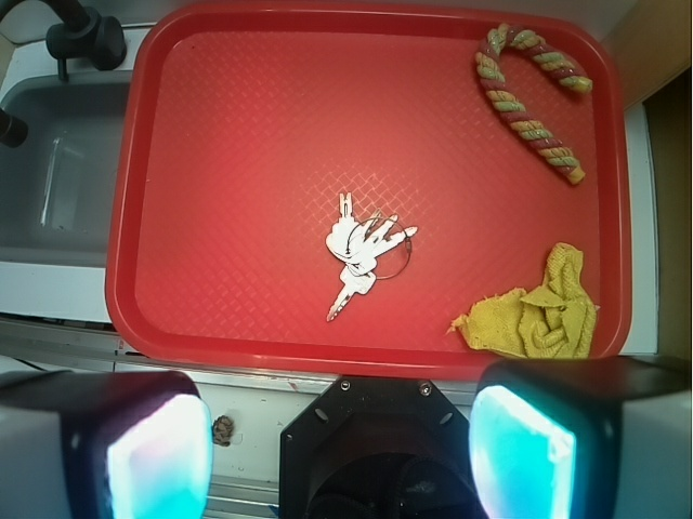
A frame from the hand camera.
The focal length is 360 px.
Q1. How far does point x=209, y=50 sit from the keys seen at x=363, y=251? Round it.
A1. Approximately 23 centimetres

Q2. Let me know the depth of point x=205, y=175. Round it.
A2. Approximately 30 centimetres

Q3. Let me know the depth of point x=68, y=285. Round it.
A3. Approximately 30 centimetres

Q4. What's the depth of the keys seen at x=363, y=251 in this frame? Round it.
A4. Approximately 29 centimetres

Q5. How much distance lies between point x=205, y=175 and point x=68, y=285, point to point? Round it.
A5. Approximately 16 centimetres

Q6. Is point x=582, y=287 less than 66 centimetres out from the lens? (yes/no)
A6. Yes

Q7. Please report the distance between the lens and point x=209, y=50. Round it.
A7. Approximately 31 centimetres

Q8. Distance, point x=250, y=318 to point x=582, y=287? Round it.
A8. Approximately 27 centimetres

